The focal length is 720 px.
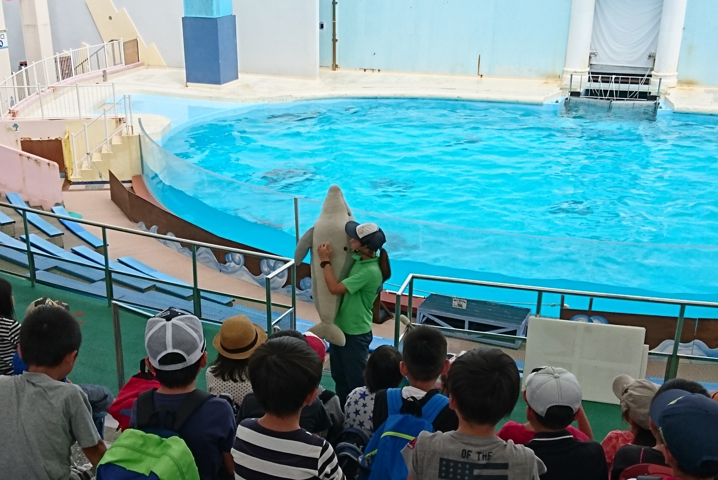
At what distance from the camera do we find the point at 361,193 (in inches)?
518

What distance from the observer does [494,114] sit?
58.9 ft

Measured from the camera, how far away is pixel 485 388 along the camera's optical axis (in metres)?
1.98

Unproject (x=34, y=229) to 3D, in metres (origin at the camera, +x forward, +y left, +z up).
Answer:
(7.98, 3.60, 0.12)

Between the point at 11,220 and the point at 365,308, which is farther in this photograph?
the point at 11,220

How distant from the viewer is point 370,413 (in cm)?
263

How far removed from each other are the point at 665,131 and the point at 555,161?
354 cm

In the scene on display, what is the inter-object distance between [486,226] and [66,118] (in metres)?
7.72

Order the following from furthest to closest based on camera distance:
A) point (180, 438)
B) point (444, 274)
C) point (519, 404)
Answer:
point (444, 274), point (519, 404), point (180, 438)

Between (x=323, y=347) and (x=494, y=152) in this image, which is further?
(x=494, y=152)

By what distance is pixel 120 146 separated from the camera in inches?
495

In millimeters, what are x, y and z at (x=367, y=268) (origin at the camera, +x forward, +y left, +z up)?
(4047, -50, -163)

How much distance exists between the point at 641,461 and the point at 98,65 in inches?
808

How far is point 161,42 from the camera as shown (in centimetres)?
2098

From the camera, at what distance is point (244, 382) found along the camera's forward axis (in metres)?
2.80

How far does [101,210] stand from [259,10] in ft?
36.0

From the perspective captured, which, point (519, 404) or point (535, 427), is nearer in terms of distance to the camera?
point (535, 427)

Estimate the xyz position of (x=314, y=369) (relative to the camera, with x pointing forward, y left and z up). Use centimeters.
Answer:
(211, 13, -38)

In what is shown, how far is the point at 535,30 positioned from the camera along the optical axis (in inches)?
790

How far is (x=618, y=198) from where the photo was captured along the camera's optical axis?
12.7 metres

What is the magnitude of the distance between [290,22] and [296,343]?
62.9 feet

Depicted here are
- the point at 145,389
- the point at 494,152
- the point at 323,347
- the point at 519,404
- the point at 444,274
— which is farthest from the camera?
the point at 494,152

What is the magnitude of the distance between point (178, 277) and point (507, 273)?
11.8ft
